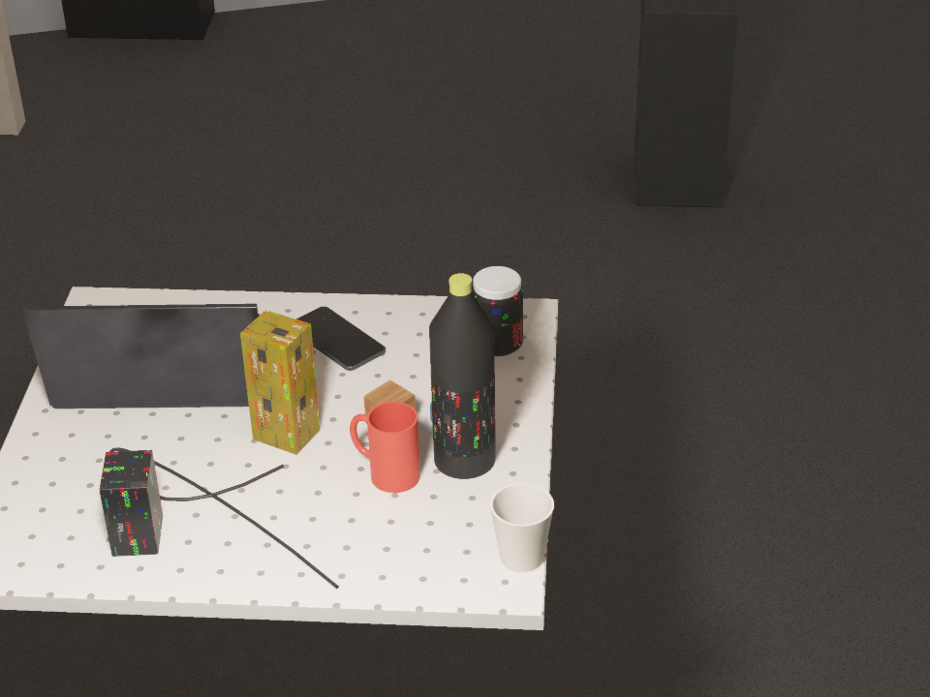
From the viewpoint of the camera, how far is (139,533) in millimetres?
2300

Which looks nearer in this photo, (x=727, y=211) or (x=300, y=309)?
(x=300, y=309)

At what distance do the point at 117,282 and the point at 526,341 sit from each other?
194.2 centimetres

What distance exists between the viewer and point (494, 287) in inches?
102.32

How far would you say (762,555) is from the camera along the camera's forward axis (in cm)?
353.7

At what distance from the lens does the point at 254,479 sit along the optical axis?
2.44 meters

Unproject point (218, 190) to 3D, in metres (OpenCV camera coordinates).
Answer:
(-0.671, -0.431, 4.711)

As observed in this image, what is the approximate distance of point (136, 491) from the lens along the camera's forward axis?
2255 millimetres

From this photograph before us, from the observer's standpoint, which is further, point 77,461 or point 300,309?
point 300,309

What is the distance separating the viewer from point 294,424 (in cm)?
245.0

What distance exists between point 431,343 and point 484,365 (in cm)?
7.8

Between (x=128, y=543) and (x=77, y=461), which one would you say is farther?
(x=77, y=461)

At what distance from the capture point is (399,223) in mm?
4562

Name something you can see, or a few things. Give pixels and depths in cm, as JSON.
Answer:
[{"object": "laptop", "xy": [141, 354], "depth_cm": 249.1}, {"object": "box", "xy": [281, 381], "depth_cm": 241.1}]

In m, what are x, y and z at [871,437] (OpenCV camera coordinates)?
(0.900, 0.196, 3.830)

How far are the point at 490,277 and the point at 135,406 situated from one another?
0.57 meters

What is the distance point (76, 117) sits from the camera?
5048mm

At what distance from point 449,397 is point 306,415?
24.3 centimetres
